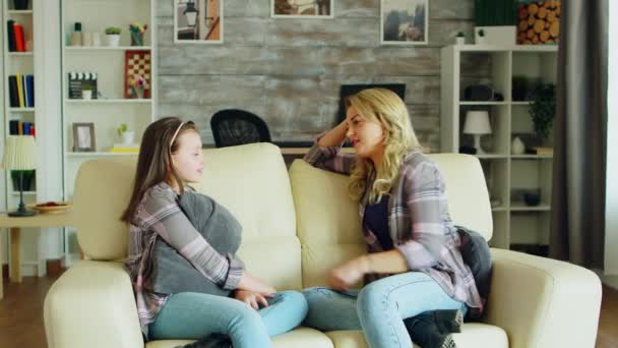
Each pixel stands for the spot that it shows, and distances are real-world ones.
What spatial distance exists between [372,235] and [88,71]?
3.77m

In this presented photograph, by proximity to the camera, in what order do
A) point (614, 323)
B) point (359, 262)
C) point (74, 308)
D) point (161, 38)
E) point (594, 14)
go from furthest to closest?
point (161, 38) → point (594, 14) → point (614, 323) → point (359, 262) → point (74, 308)

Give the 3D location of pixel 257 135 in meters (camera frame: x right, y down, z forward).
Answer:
(-0.34, -0.25, 5.62)

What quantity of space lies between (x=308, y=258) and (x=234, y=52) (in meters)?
3.54

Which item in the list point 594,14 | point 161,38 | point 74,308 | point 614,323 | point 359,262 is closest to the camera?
point 74,308

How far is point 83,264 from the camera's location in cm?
267

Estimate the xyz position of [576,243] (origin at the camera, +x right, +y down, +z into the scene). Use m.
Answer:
(1.61, 0.42, 5.18)

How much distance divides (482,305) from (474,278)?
90 millimetres

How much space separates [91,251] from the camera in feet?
9.04

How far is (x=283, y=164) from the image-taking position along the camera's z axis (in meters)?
3.08

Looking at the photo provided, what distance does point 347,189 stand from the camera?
9.94 ft

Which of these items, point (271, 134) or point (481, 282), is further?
point (271, 134)

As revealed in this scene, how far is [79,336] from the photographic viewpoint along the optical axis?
2244mm

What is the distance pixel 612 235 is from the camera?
16.2ft

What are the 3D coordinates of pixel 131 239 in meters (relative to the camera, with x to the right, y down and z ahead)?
(-0.54, 0.20, 2.62)

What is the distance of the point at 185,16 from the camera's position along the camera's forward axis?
244 inches

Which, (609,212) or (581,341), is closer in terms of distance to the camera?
(581,341)

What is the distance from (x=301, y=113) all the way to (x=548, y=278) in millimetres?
3957

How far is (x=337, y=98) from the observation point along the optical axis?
6.33 metres

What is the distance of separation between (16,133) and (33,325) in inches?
73.1

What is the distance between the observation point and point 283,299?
2650 millimetres

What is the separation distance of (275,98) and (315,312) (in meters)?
3.77
